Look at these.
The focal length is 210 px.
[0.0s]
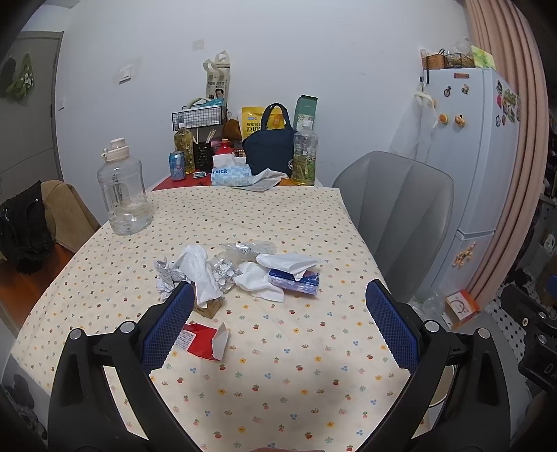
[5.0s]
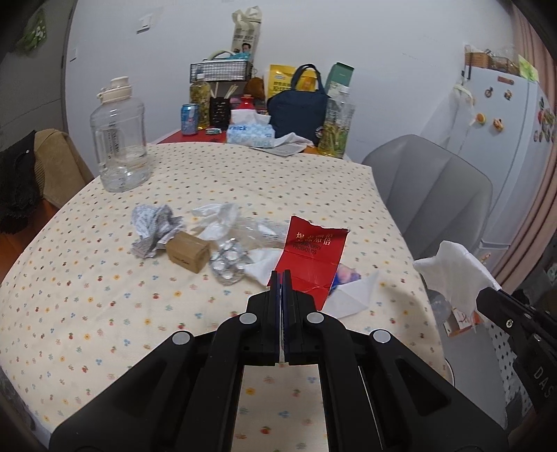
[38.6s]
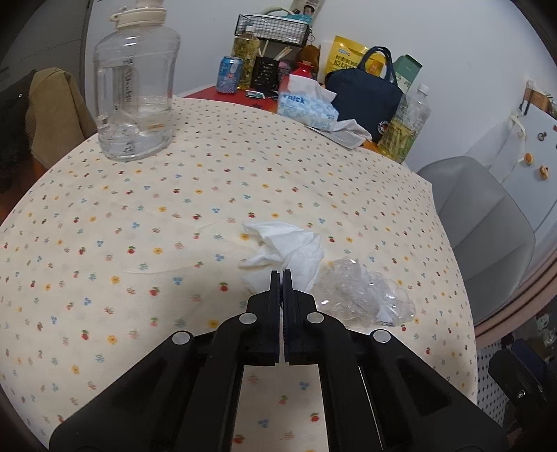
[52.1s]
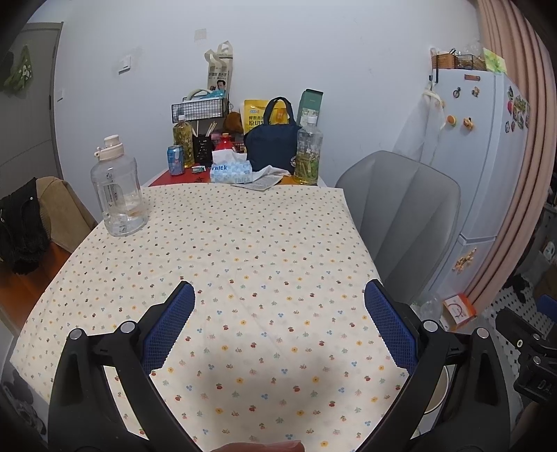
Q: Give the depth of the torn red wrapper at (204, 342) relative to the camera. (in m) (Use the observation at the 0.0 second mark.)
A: 0.232 m.
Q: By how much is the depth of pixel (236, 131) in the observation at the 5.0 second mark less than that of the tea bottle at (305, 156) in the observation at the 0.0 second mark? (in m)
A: 0.144 m.
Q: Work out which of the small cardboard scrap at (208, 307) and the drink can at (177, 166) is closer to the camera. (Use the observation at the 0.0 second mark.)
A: The small cardboard scrap.
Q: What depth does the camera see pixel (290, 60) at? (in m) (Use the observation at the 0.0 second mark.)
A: 0.887 m.
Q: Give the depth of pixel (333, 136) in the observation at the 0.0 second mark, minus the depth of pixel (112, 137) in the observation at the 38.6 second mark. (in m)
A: 0.892 m.
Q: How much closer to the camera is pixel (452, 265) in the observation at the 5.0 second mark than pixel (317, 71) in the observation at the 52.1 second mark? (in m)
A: 0.752 m.
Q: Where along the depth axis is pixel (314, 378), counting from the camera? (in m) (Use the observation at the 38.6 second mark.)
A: 0.126 m.
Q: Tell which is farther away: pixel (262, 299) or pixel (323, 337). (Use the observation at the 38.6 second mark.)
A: Pixel (262, 299).
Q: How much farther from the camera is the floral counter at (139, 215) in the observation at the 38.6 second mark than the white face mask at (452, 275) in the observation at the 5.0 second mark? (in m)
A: 0.055 m.
